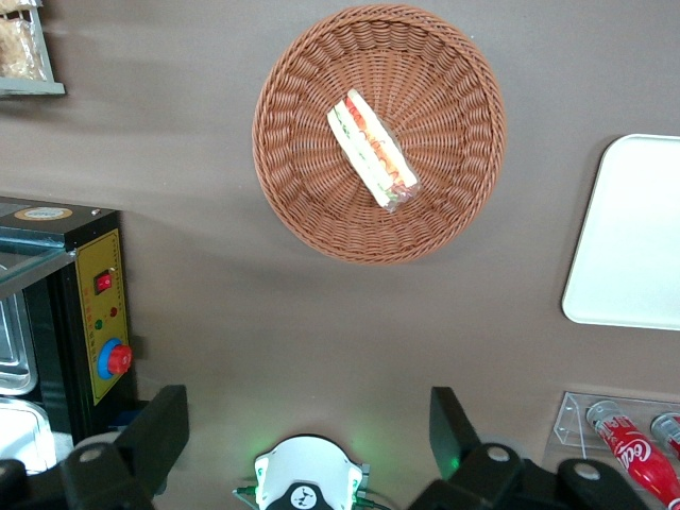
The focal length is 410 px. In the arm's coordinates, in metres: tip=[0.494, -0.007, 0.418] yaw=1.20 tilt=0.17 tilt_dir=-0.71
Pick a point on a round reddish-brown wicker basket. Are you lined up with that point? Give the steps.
Round reddish-brown wicker basket: at (287, 202)
Spot straight below the gripper: (348, 201)
Offset right in the picture ≈ -0.076 m
Offset up in the picture ≈ 0.005 m
Picture right, in the arm's axes = (cos(yaw), sin(yaw)) = (cos(1.20), sin(1.20)) = (0.362, 0.932)
Picture up, in the arm's axes = (-sin(yaw), cos(yaw)) = (-0.932, 0.362)
Move = offset right × picture right + offset up × picture up = -0.076 × (0.362, 0.932) + 0.005 × (-0.932, 0.362) = (-0.032, -0.069) m
New position = tip + move = (0.494, -0.007) + (-0.032, -0.069) = (0.462, -0.076) m
Length of the move = √((-0.032)² + (-0.069)²) = 0.076 m
Lined up (within 0.02 m)? 0.076 ≥ 0.02, so no
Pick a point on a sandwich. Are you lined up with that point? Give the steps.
Sandwich: at (370, 148)
Spot straight below the gripper: (348, 201)
Offset right in the picture ≈ 0.026 m
Offset up in the picture ≈ 0.073 m
Picture right, in the arm's axes = (cos(yaw), sin(yaw)) = (cos(1.20), sin(1.20)) = (0.362, 0.932)
Picture up, in the arm's axes = (-sin(yaw), cos(yaw)) = (-0.932, 0.362)
Move = offset right × picture right + offset up × picture up = 0.026 × (0.362, 0.932) + 0.073 × (-0.932, 0.362) = (-0.059, 0.051) m
New position = tip + move = (0.494, -0.007) + (-0.059, 0.051) = (0.435, 0.044) m
Length of the move = √((-0.059)² + 0.051²) = 0.078 m
Lined up (within 0.02 m)? 0.078 ≥ 0.02, so no
